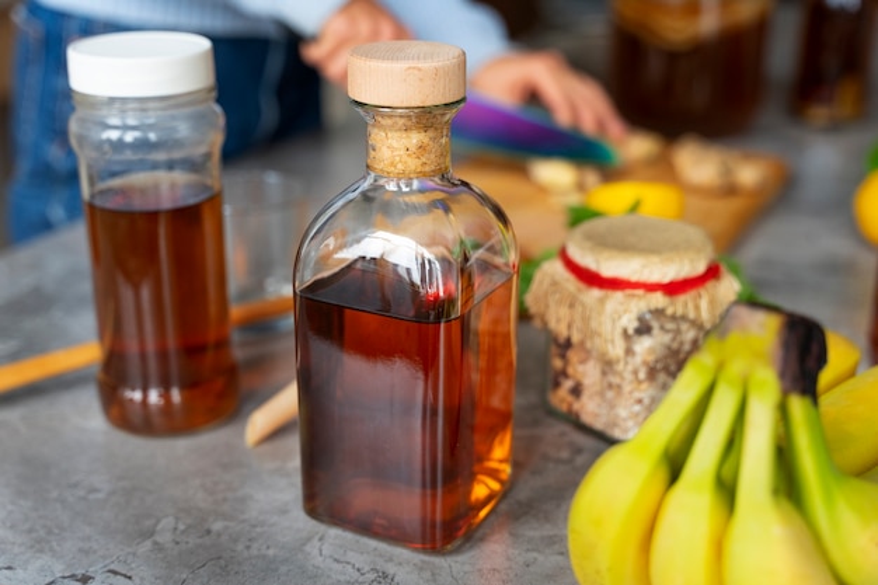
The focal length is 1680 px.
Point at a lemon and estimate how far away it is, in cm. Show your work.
Position in the image: (637, 198)
Opposite edges: (585, 195), (682, 201)
Size in the image = sqrt((682 - 585)**2 + (201 - 195)**2) = 97 px
Physical size ~ 5.7 cm
Distance = focal length * physical size / size in the image = 1680 * 5.7 / 97 = 98.7 cm
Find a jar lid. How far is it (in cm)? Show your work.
Position in the image: (640, 247)
Opposite edges: (565, 243), (713, 253)
Size in the image = sqrt((713 - 565)**2 + (253 - 243)**2) = 148 px
Physical size ~ 7.1 cm
Distance = focal length * physical size / size in the image = 1680 * 7.1 / 148 = 80.6 cm
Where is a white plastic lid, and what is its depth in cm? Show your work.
Position in the image: (140, 63)
Opposite edges: (68, 66), (212, 62)
Size in the image = sqrt((212 - 68)**2 + (66 - 62)**2) = 144 px
Physical size ~ 6.8 cm
Distance = focal length * physical size / size in the image = 1680 * 6.8 / 144 = 79.3 cm
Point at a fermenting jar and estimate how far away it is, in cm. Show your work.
Position in the image: (408, 319)
Opposite edges: (408, 41), (408, 546)
Size in the image = 546 - 41 = 505 px
Physical size ~ 22.2 cm
Distance = focal length * physical size / size in the image = 1680 * 22.2 / 505 = 73.9 cm
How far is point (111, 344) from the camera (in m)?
0.843
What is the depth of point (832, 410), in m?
0.720
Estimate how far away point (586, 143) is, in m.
1.225
